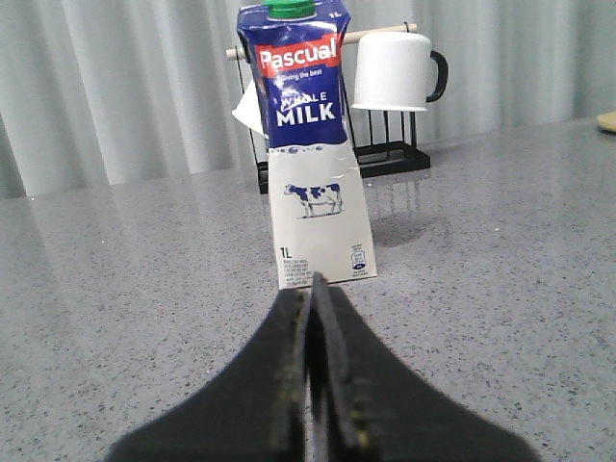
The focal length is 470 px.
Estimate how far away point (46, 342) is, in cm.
32.8
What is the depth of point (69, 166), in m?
0.749
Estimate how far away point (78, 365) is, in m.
0.297
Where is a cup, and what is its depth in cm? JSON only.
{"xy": [392, 58], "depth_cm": 54.1}
